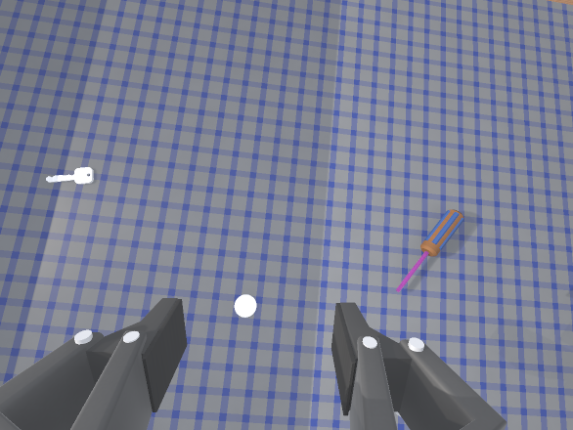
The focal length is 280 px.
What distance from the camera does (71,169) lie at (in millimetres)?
337

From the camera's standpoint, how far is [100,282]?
0.316m

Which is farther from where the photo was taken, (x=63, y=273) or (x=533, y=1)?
(x=533, y=1)

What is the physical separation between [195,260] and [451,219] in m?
0.312

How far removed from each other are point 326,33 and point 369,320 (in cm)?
39.1

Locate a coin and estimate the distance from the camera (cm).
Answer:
(245, 306), 32.0 cm

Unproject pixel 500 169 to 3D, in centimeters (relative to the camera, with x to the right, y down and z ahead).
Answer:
(29.4, -6.2, 37.8)

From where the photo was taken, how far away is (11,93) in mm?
348

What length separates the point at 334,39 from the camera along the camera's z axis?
396 mm

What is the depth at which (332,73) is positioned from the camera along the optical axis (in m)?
0.386

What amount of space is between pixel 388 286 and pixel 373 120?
0.220 m

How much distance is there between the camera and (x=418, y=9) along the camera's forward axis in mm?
416

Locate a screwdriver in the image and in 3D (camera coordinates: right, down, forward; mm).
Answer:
(436, 239), at (180, 30, 330)

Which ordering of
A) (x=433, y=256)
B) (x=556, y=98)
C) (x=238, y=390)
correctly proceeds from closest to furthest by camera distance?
(x=238, y=390), (x=433, y=256), (x=556, y=98)

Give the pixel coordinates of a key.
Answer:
(77, 176)

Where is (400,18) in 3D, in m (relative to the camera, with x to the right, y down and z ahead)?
(0.168, -0.289, 0.411)

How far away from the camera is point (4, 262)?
0.313 meters

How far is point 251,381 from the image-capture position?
30.8 centimetres

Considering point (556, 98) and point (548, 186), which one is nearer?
point (548, 186)

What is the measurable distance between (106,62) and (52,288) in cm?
28.5
